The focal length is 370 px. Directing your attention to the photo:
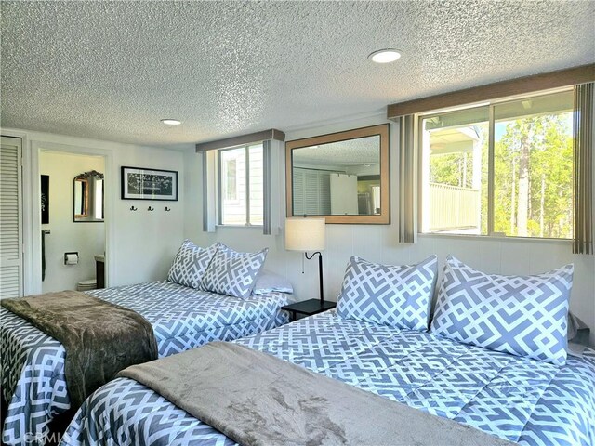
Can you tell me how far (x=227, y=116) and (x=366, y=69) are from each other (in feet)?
4.89

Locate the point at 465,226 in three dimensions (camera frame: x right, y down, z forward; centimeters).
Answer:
(125, 2, 280)

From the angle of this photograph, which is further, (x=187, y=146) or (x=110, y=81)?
(x=187, y=146)

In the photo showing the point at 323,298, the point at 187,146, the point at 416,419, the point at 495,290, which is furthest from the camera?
the point at 187,146

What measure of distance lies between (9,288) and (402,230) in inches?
149

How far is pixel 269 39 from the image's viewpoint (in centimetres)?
183

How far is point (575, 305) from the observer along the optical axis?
7.59ft

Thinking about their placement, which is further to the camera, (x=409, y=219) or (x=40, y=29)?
(x=409, y=219)

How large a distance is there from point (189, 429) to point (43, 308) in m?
2.17

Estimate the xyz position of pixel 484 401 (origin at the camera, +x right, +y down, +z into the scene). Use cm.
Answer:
(72, 69, 144)

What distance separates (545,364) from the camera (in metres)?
1.80

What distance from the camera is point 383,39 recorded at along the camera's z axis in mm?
1835

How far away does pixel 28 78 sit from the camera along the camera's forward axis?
233 cm

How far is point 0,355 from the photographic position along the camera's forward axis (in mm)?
2422

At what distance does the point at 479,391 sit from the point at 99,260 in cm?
512

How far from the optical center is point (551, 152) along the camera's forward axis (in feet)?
7.96

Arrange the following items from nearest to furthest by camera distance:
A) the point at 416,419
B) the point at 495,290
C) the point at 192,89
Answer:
the point at 416,419
the point at 495,290
the point at 192,89

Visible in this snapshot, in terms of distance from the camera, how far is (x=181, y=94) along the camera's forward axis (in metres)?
2.65

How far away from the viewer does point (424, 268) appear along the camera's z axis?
8.20ft

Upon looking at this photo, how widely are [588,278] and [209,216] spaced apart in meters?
3.72

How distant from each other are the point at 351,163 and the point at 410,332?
1.63m

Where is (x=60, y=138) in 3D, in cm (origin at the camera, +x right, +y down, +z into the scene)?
(-251, -89, 397)

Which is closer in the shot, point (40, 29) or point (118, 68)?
point (40, 29)
